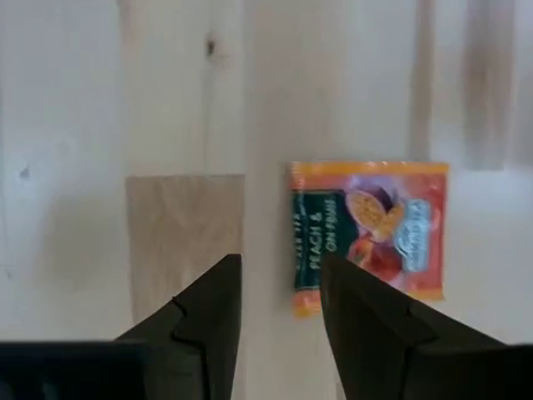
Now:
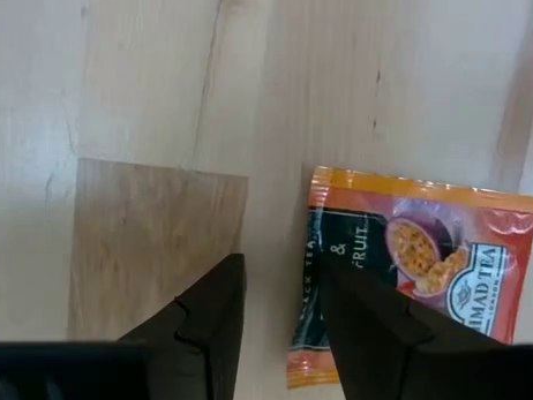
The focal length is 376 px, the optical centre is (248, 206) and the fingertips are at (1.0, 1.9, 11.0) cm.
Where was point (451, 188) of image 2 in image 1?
[387, 164]
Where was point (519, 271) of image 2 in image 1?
[440, 214]
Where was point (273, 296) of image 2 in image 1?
[275, 254]
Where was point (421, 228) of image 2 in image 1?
[370, 195]
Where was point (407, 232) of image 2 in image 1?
[361, 198]
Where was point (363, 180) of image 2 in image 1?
[327, 167]
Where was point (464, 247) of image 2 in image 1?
[400, 203]
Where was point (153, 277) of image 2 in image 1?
[186, 255]
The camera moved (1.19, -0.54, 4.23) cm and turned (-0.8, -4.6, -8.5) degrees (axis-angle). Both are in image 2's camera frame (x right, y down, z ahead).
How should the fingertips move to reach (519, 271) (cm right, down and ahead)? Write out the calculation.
In image 1: (440, 214)
Lens distortion: small
Corrected for the turn = (440, 214) rotated by (0.8, 4.6, 8.5) degrees = (476, 241)
Parallax in x = 476 − 519 = -43 px
Pixels from centre = 476 − 248 = 228 px
Depth = (focal length × move right − pixels from centre × move ahead) / parallax = (376 × 1.19 − 228 × 4.23) / (-43) = (447.44 − 964.44) / (-43) = -517 / (-43) = 12.0 cm
Right of the camera ≈ 8.8 cm
Down from the camera ≈ 2.1 cm
From the fingertips = (right, down, depth) − fingertips = (8.8, 2.1, 12.0) − (1.0, 1.9, 11.0) = (7.8, 0.2, 1.0) cm
Between the fingers? no
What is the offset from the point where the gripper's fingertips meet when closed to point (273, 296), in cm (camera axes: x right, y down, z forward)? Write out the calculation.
In image 1: (275, 254)
Lens distortion: small
Corrected for the turn = (275, 254) rotated by (0.8, 4.6, 8.5) degrees = (298, 255)
Parallax in y = 255 − 296 = -41 px
Pixels from centre = 255 − 206 = 49 px
Depth = (focal length × move down − pixels from centre × move ahead) / parallax = (376 × (-0.54) − 49 × 4.23) / (-41) = (-203.04 − 207.27) / (-41) = -410.31 / (-41) = 10.0 cm
Right of the camera = (x − centre x) × depth / focal length = (273 − 248) × 10.0 / 376 = 0.7 cm
Down from the camera = (y − centre y) × depth / focal length = (296 − 206) × 10.0 / 376 = 2.4 cm
From the fingertips = (right, down, depth) − fingertips = (0.7, 2.4, 10.0) − (1.0, 1.9, 11.0) = (-0.3, 0.5, -1.0) cm
Between the fingers? yes
